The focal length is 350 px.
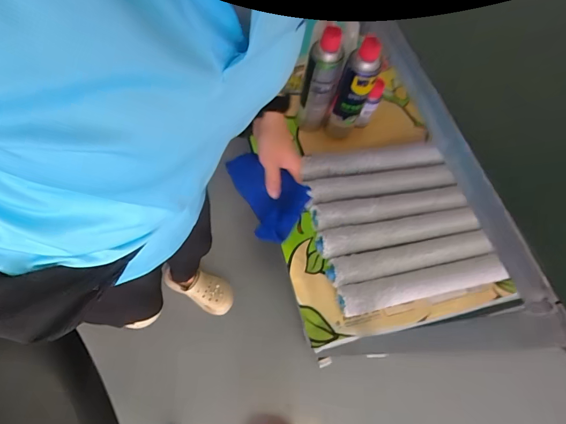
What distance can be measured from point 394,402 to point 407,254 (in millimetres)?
533

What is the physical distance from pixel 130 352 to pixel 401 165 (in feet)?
3.556

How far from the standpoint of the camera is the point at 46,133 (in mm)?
162

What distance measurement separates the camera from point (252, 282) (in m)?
1.343

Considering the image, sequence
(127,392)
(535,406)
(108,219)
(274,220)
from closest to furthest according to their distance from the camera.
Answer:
(108,219) → (274,220) → (535,406) → (127,392)

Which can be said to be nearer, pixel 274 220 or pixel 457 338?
pixel 274 220

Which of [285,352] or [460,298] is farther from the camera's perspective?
[285,352]

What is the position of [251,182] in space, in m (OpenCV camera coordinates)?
(-0.046, -0.042, 0.490)

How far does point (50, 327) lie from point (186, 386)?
93.5 cm

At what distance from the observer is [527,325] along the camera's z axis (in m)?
0.258

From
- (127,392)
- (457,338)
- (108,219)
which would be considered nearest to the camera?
(108,219)

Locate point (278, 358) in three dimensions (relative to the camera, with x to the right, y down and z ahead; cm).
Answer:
(-1.5, 51.2, 120.6)

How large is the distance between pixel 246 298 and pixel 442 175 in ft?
2.888

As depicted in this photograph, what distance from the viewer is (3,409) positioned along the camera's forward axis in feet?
2.055

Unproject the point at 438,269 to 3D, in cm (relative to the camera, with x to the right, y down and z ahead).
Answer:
(28.4, 10.5, 65.5)

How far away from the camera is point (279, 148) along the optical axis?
0.473 metres

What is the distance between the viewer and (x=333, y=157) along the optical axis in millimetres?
714

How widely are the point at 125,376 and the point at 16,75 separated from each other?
1.254 meters

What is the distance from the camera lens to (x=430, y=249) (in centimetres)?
66.1

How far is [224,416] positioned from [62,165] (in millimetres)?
1163

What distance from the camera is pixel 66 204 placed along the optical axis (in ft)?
0.913

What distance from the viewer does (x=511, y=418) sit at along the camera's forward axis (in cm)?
67.5

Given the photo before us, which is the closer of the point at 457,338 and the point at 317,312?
the point at 317,312
